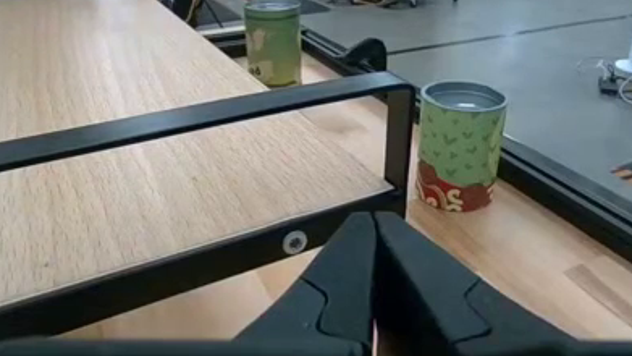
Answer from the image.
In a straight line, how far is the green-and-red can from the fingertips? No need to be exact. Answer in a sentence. I'd put it at 287 millimeters.
